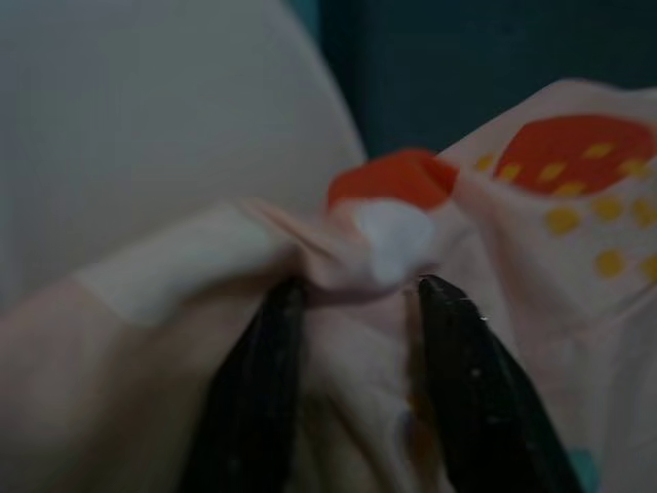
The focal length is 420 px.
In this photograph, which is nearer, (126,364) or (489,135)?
(126,364)

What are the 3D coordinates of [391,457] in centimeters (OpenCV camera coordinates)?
(1.3, 4.7, 9.3)

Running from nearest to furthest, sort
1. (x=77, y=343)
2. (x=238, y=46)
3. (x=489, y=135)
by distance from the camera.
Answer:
1. (x=77, y=343)
2. (x=489, y=135)
3. (x=238, y=46)

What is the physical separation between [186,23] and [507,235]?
1.042ft

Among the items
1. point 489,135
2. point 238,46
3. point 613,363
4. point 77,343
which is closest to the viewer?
point 77,343

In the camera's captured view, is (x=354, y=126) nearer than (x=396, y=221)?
No

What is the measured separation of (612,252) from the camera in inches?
4.82

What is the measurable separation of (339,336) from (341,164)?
0.964 feet

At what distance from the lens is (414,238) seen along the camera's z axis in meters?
0.116

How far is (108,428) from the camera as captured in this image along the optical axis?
8.0 centimetres

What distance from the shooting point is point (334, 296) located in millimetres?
102

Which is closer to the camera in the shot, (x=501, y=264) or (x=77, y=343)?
(x=77, y=343)

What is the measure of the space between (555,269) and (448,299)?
46 mm

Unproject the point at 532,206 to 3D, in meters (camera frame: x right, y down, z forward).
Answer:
(0.060, -0.012, 0.125)

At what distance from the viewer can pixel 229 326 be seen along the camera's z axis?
0.308 feet

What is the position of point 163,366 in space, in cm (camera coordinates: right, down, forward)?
(-3.5, 2.5, 8.6)

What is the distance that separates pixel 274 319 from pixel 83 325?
0.037 m

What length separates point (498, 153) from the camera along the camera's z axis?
146 mm

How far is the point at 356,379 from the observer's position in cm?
9.8

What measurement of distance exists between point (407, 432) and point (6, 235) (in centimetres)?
28.3

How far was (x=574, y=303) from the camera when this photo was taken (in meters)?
0.117

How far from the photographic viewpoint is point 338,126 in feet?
1.246

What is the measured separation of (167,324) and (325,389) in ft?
0.126
